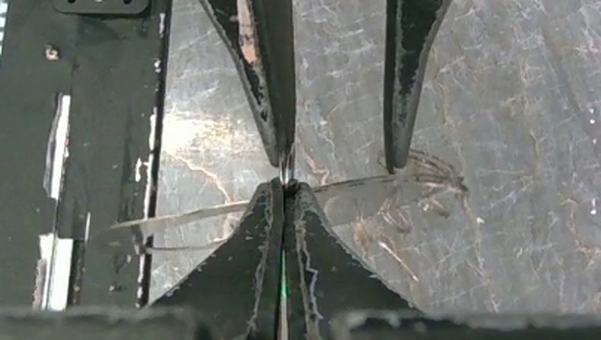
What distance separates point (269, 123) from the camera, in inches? 6.0 in
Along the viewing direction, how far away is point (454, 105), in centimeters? 43.6 cm
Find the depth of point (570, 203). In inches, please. 16.7 in
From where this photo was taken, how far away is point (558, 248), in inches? 16.5 in
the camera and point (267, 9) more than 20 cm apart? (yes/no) No
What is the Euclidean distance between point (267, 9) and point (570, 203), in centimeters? 34.7 cm
